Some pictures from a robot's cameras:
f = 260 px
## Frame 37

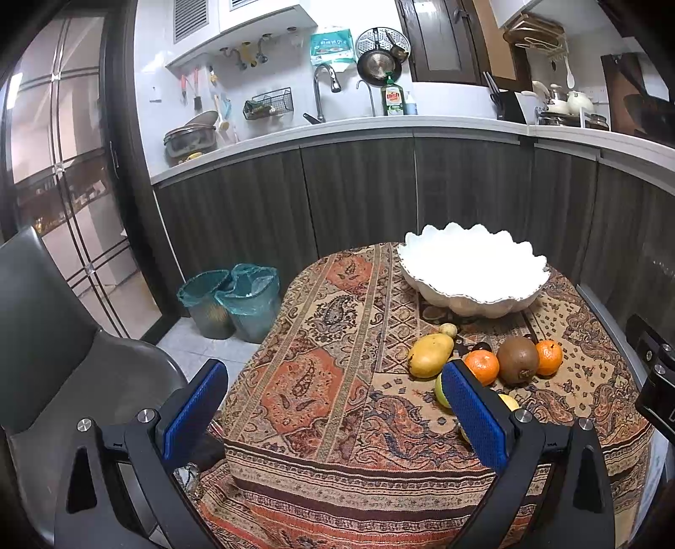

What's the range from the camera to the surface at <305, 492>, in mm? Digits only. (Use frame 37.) 188
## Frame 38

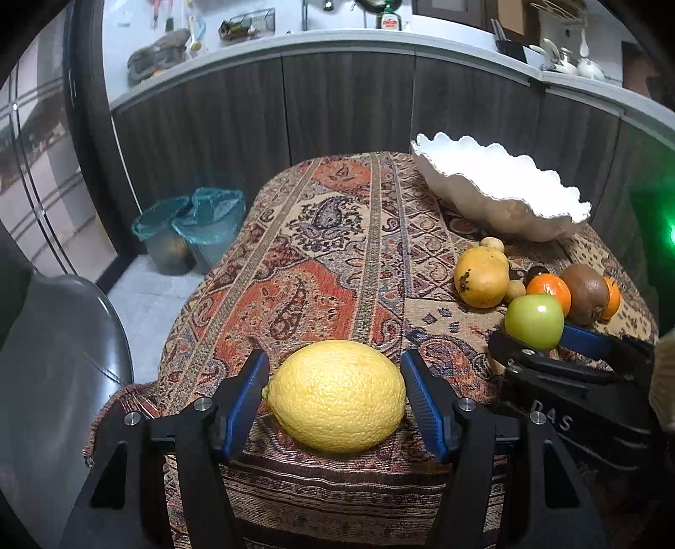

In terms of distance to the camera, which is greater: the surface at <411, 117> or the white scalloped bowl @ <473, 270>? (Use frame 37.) surface at <411, 117>
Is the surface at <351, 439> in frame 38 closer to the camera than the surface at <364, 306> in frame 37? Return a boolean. true
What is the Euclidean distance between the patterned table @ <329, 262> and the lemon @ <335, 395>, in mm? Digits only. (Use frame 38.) 151
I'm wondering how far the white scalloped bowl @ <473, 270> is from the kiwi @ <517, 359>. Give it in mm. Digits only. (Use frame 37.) 272
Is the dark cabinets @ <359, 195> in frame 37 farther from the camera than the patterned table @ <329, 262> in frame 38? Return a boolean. true
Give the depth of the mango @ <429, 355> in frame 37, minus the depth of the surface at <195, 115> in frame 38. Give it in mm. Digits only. -413
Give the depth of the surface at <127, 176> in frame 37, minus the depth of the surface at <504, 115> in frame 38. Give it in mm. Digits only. 359
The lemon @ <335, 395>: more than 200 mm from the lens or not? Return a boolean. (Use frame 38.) false
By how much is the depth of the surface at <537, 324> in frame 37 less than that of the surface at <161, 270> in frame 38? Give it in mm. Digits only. 666
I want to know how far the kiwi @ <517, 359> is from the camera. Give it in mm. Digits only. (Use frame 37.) 235
